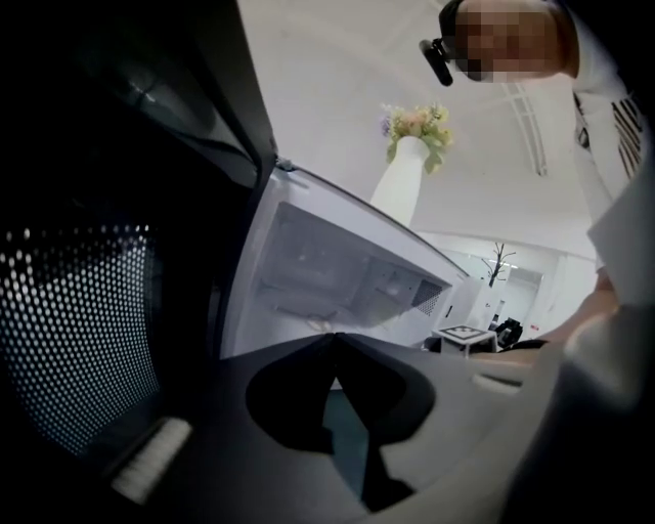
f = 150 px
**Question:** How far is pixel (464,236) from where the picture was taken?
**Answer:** 261.1 cm

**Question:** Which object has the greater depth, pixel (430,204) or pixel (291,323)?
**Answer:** Pixel (430,204)

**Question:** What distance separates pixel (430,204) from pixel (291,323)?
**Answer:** 409.3 cm

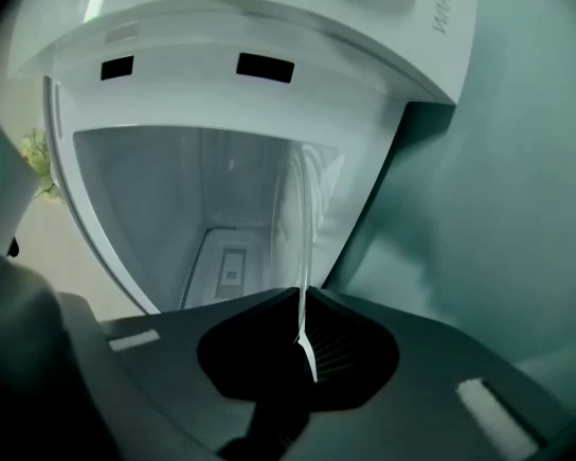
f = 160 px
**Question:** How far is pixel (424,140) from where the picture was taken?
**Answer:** 6.2 cm

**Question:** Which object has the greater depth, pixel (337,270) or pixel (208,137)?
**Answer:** Pixel (208,137)

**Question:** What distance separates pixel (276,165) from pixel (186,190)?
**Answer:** 19.6 cm

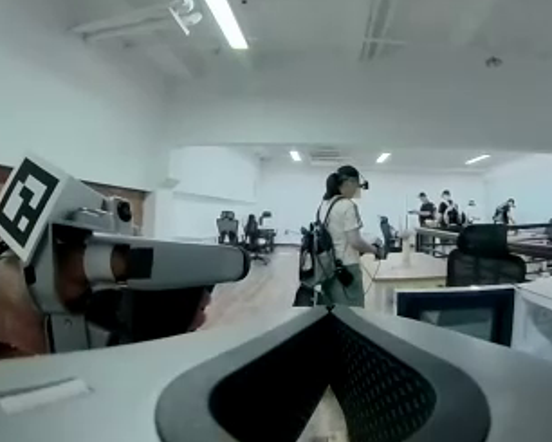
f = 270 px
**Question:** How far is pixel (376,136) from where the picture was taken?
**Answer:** 331.0 cm

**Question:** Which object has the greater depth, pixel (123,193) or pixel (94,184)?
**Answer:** Pixel (123,193)

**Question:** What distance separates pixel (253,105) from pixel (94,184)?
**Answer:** 225.2 cm

